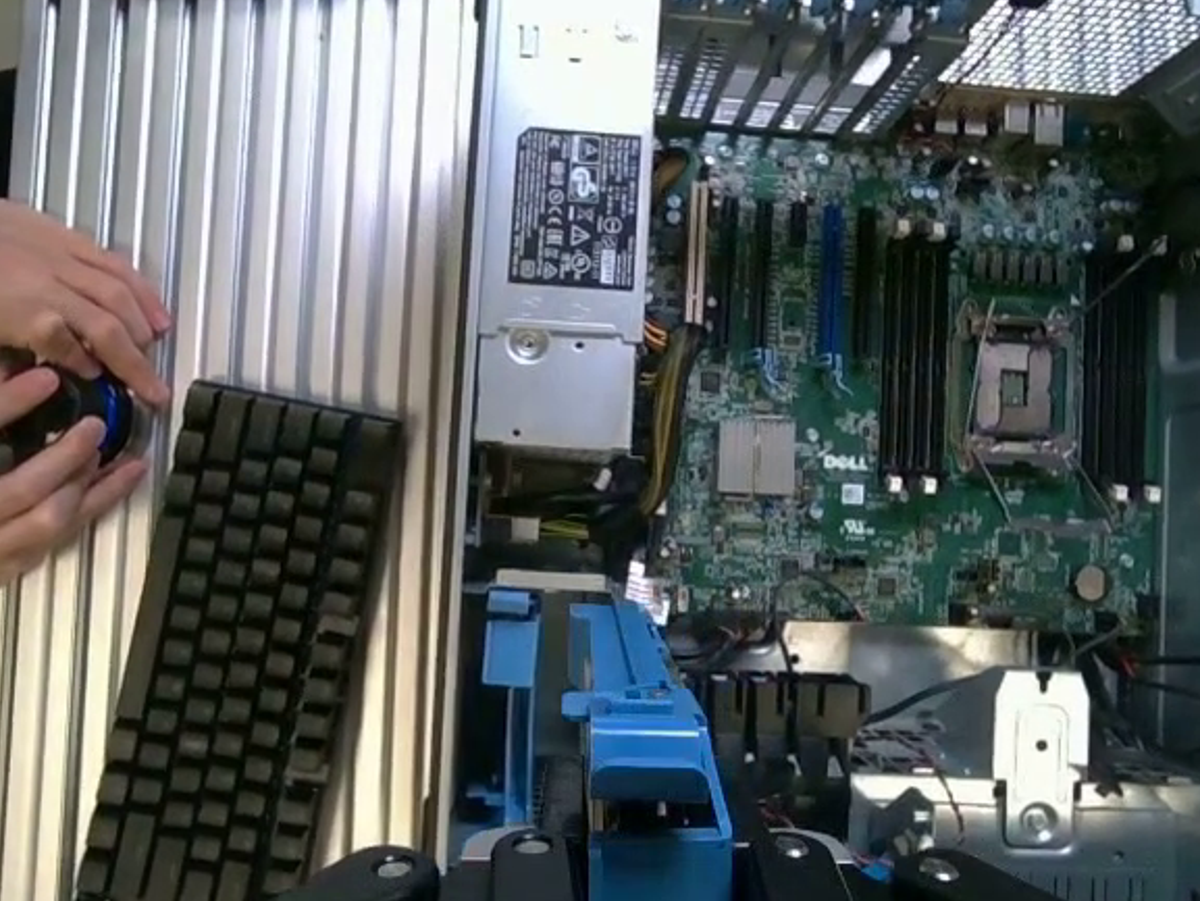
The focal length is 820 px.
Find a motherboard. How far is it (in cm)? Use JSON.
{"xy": [918, 446], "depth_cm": 47.9}
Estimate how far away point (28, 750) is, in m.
0.48
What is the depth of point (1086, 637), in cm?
48.7
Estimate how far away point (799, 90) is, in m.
0.44
